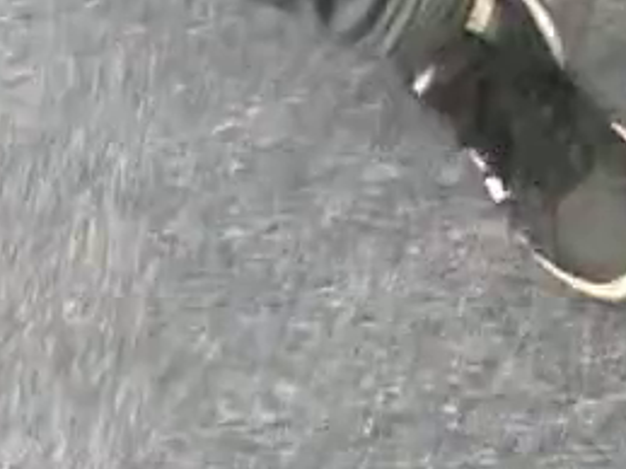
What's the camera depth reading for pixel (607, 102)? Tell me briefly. 73.6 cm, roughly.
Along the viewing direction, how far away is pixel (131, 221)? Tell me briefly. Somewhere near 98.7 cm.
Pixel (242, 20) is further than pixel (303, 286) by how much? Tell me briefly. 13.0 cm.
